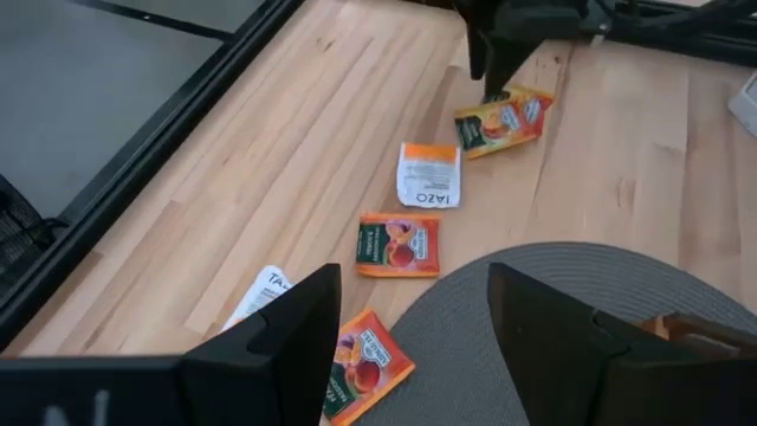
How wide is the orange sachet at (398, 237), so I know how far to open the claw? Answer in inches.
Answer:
About 2.9 in
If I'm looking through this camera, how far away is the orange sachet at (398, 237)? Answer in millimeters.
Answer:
About 361 mm
